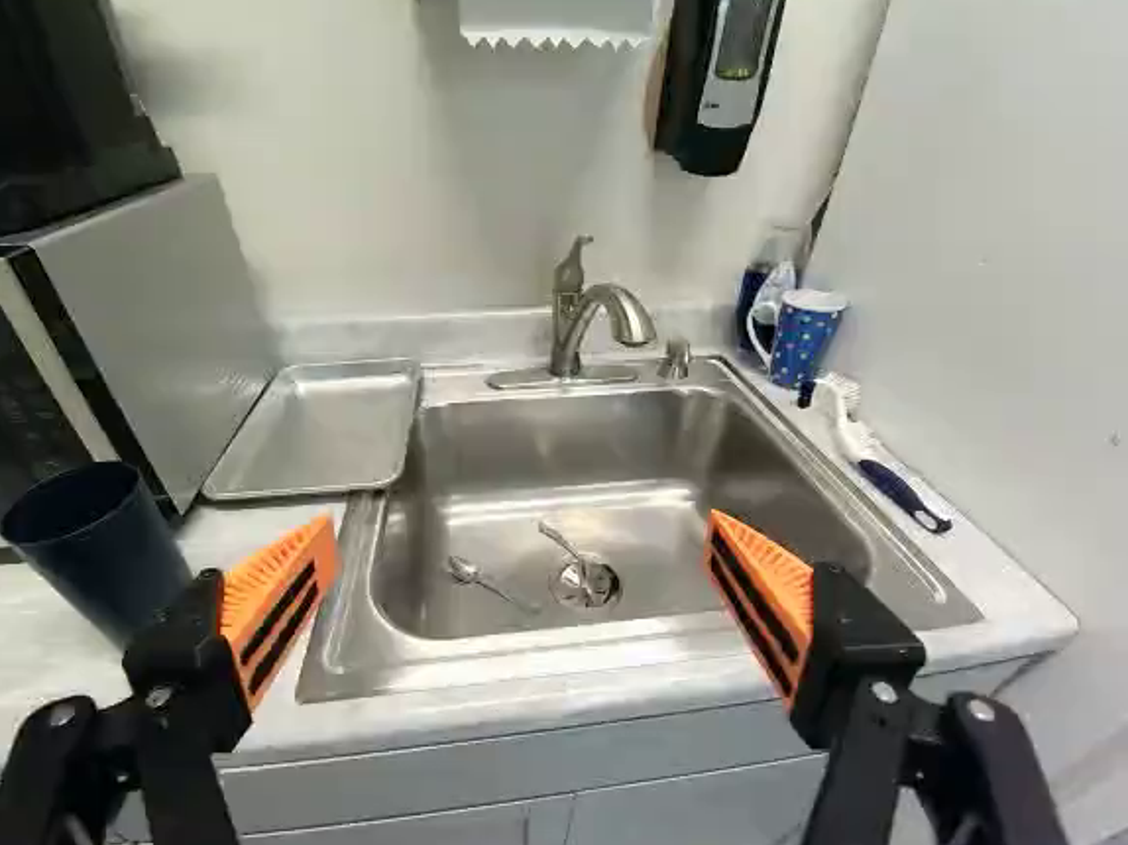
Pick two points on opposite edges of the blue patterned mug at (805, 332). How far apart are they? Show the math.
True size ≈ 12.3 cm
Opposite edges: (784, 294), (821, 361)
Size in pixels = sqrt((821 - 784)^2 + (361 - 294)^2) = 77 px
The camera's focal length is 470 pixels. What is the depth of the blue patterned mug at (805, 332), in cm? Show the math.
Depth = focal length * true size / size in pixels = 470 * 12.3 / 77 = 75.1 cm
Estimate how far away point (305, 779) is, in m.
0.42
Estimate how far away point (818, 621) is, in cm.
11.7
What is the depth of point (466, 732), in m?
0.40
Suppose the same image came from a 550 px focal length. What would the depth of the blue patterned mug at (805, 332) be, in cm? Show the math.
Depth = focal length * true size / size in pixels = 550 * 12.3 / 77 = 87.9 cm
